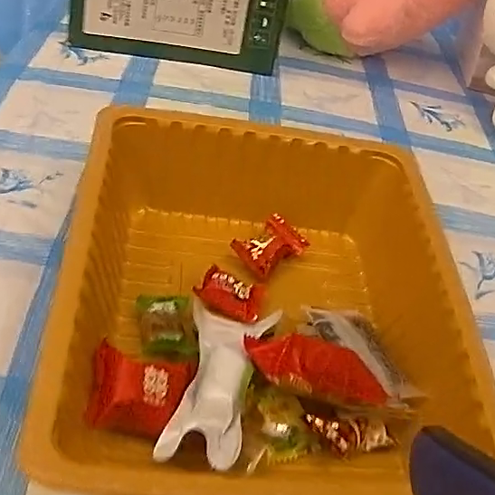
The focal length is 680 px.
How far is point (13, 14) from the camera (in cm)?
113.5
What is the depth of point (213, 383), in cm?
33.2
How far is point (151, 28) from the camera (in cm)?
61.5
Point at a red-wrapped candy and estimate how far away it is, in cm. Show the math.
Pixel: (136, 396)
Edges: (128, 432), (145, 361)
Span in pixels = sqrt((145 - 128)**2 + (432 - 361)**2) = 73 px
Actual span ~ 3.6 cm
Distance from the camera = focal length * actual span / span in pixels = 680 * 3.6 / 73 = 33.5 cm
